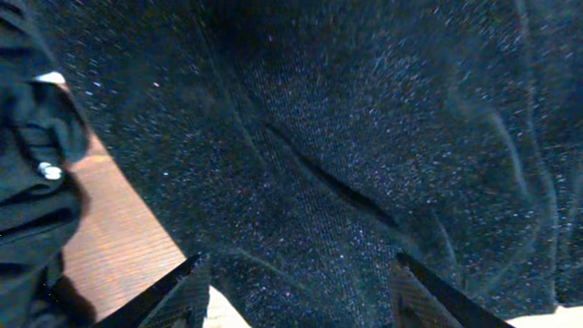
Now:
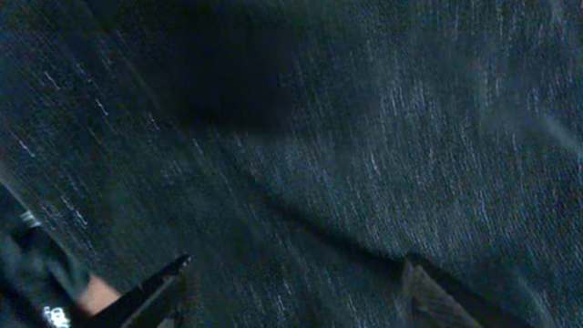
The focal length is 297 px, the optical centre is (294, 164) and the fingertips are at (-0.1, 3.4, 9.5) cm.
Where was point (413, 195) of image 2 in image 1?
[379, 139]
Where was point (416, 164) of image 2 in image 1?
[389, 116]
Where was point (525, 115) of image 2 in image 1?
[479, 100]
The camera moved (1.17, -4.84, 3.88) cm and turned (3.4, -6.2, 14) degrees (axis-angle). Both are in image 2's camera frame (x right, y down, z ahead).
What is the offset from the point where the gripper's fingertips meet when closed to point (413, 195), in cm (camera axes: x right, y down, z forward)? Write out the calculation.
Match in image 1: (379, 139)
Lens distortion: small
Corrected for the turn = (379, 139) rotated by (-3.4, 6.2, -14) degrees = (407, 132)
Parallax in y = 132 - 195 = -63 px
Pixels from centre = 132 - 164 = -32 px
Depth = (focal length × move down - pixels from centre × move ahead) / parallax = (297 × (-4.84) - (-32) × 3.88) / (-63) = (-1437.48 - (-124.16)) / (-63) = -1313.32 / (-63) = 20.8 cm
Right of the camera = (x - centre x) × depth / focal length = (413 - 294) × 20.8 / 297 = 8.3 cm
Down from the camera = (y - centre y) × depth / focal length = (195 - 164) × 20.8 / 297 = 2.2 cm
From the fingertips = (right, down, depth) - fingertips = (8.3, 2.2, 20.8) - (-0.1, 3.4, 9.5) = (8.4, -1.2, 11.3) cm
Between the fingers? no
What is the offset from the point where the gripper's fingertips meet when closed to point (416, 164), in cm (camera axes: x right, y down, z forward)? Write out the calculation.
Match in image 1: (389, 116)
Lens distortion: small
Corrected for the turn = (389, 116) rotated by (-3.4, 6.2, -14) degrees = (411, 106)
Parallax in y = 106 - 164 = -58 px
Pixels from centre = 106 - 164 = -58 px
Depth = (focal length × move down - pixels from centre × move ahead) / parallax = (297 × (-4.84) - (-58) × 3.88) / (-58) = (-1437.48 - (-225.04)) / (-58) = -1212.44 / (-58) = 20.9 cm
Right of the camera = (x - centre x) × depth / focal length = (416 - 294) × 20.9 / 297 = 8.6 cm
Down from the camera = (y - centre y) × depth / focal length = (164 - 164) × 20.9 / 297 = 0.0 cm
From the fingertips = (right, down, depth) - fingertips = (8.6, 0.0, 20.9) - (-0.1, 3.4, 9.5) = (8.7, -3.4, 11.4) cm
Between the fingers? no
